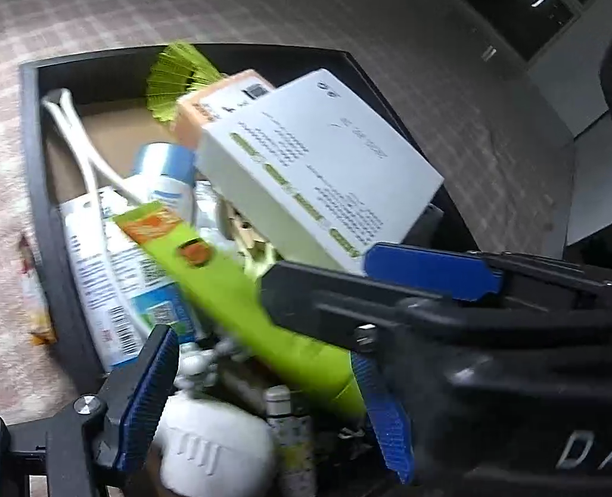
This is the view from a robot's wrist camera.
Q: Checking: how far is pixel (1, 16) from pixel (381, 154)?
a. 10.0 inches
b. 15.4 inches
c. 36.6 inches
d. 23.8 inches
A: b.
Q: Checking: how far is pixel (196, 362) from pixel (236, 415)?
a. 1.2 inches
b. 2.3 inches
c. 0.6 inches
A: a.
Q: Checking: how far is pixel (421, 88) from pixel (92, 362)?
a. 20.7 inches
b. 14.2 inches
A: a.
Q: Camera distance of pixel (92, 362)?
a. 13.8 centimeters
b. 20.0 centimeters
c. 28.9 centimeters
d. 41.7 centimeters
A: a.
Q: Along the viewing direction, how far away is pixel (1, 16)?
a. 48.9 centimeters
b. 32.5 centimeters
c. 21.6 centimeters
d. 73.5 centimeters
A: c.
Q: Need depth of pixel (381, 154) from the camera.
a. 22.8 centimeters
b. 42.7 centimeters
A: a.
